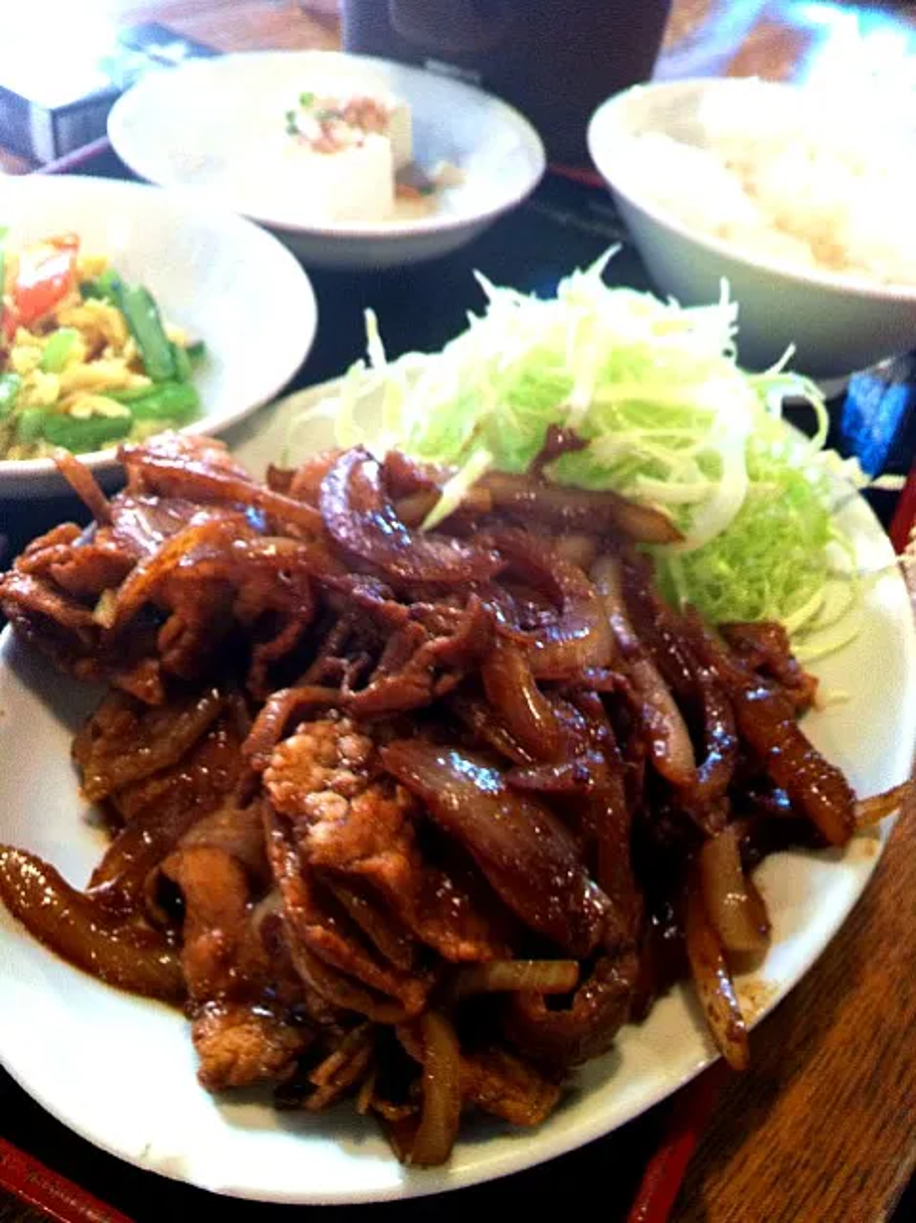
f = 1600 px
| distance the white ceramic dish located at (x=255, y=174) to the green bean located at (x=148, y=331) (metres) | 0.11 |
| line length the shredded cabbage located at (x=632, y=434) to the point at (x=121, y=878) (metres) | 0.15 |
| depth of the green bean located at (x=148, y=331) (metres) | 0.44 |
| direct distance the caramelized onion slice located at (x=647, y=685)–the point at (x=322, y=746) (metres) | 0.07 |
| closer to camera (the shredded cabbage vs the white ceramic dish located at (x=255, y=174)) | shredded cabbage |
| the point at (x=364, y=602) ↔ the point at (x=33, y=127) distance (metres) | 0.28 |
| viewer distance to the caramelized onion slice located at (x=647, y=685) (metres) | 0.33 |
